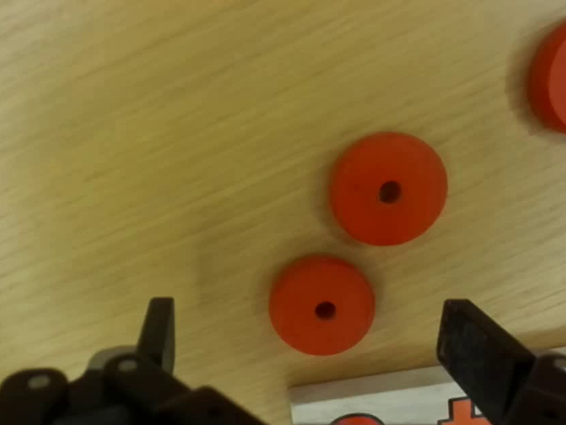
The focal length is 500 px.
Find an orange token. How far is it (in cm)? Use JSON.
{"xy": [389, 184], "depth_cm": 16.0}
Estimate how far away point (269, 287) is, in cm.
18.0
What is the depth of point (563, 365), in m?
0.11
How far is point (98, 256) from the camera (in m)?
0.18
